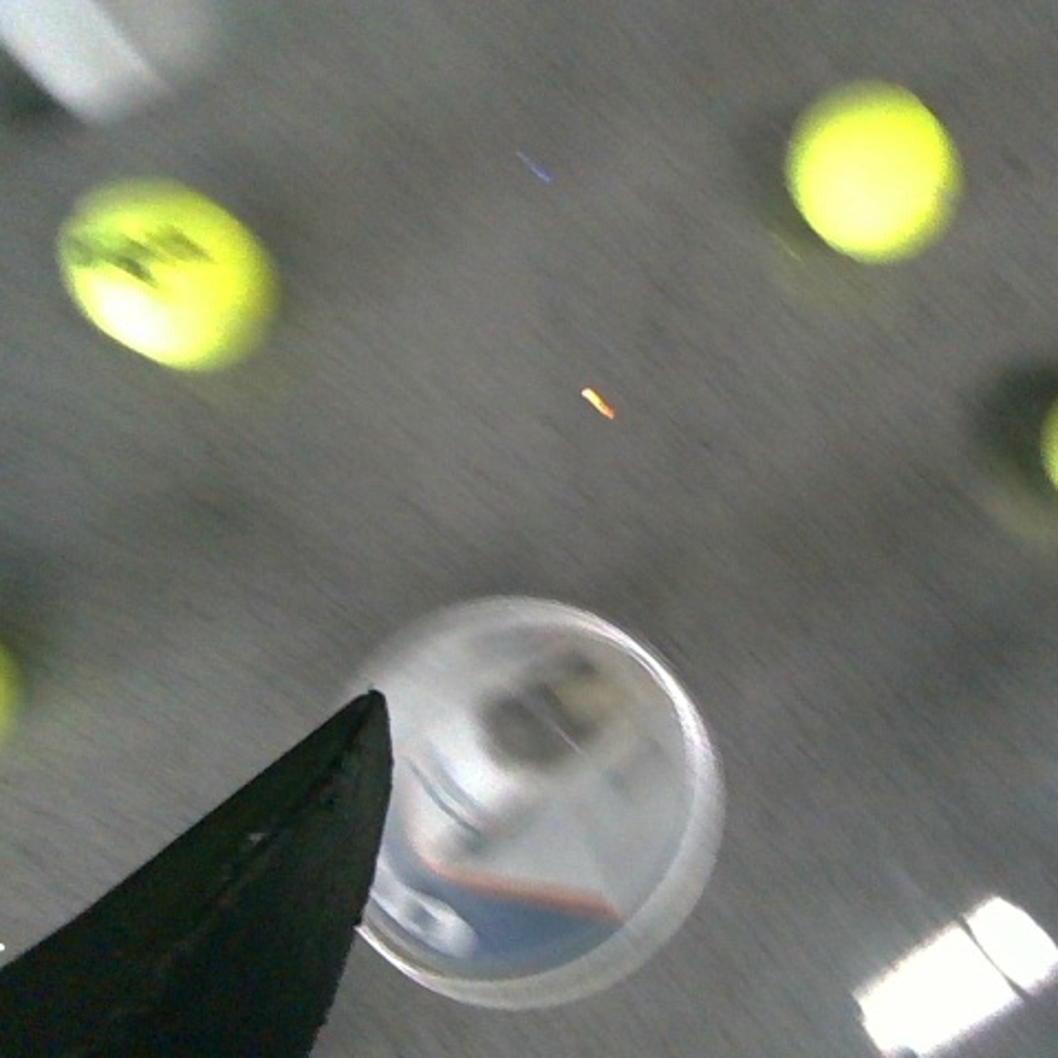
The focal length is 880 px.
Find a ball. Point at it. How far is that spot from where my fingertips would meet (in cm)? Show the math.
Where the fingertips would meet: at (726, 727), depth ≈ 10.2 cm
Ball: at (168, 274), depth ≈ 33.3 cm
Ahead = object depth − fingertip depth = 33.3 − 10.2 = 23.1 cm
Right of the fingertips ≈ -19.2 cm
Down from the fingertips ≈ -12.3 cm
Straight-line distance = √(ahead² + right² + down²) = √(23.1² + (-19.2)² + (-12.3)²) = 32.5 cm
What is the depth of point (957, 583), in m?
0.400
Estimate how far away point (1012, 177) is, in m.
0.432
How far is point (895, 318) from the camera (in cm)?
41.6
